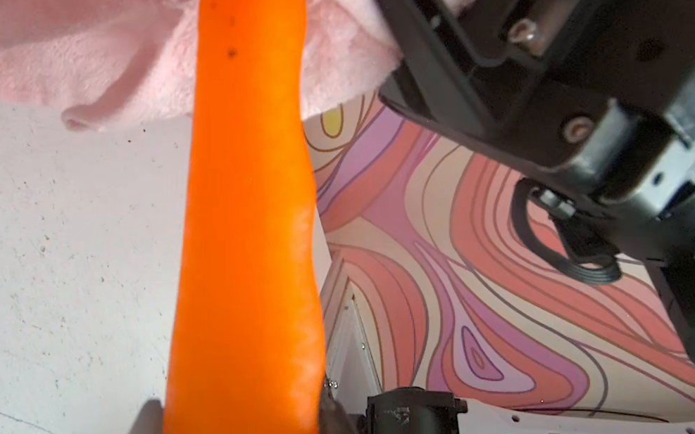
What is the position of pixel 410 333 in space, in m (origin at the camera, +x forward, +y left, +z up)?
(0.779, -0.084, -0.160)

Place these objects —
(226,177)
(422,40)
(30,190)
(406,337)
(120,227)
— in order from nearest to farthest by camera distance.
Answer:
(226,177) → (422,40) → (30,190) → (120,227) → (406,337)

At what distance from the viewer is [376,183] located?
2.288 ft

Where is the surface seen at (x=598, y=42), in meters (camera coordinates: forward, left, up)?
(0.136, -0.062, 0.043)

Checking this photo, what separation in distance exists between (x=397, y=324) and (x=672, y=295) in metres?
0.561

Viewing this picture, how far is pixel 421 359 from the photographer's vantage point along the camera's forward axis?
79.3 cm

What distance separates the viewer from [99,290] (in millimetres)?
251

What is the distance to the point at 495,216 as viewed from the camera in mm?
687

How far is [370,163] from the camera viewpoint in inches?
27.09

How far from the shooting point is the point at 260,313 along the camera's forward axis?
81 mm

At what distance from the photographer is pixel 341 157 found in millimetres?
692

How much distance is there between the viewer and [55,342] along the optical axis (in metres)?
0.216

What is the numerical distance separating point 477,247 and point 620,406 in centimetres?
27.0

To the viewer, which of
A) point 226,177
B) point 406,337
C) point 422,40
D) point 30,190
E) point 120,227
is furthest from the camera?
point 406,337

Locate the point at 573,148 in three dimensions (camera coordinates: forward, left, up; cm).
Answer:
(12.7, -5.1, 1.6)

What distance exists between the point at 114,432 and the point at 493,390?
0.641 metres

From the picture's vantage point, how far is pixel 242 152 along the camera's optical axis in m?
0.080

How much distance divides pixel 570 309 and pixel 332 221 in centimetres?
32.0

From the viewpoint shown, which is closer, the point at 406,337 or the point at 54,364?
the point at 54,364

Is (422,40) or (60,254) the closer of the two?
(422,40)

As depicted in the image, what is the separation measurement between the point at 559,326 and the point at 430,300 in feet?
0.522

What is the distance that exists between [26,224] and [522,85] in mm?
217

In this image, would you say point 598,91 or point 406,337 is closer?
point 598,91
